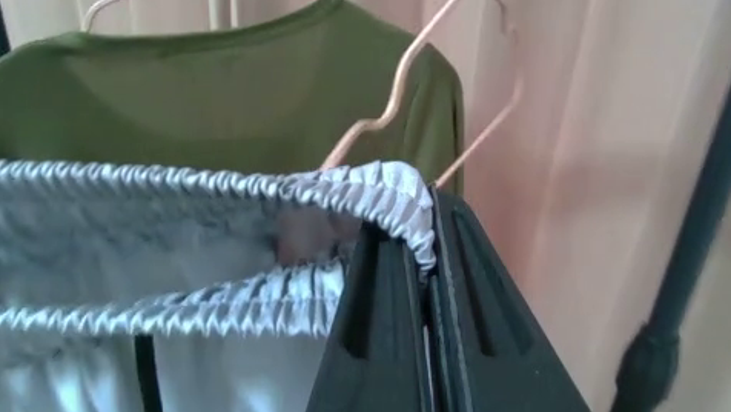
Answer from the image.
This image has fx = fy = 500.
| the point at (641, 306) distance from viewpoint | 0.596 m |
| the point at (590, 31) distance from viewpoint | 0.495 m |
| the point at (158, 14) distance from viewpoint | 0.663 m |
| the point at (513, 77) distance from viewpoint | 0.541 m |
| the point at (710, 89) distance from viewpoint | 0.475 m |
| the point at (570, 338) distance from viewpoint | 0.647 m |
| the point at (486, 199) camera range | 0.612 m |
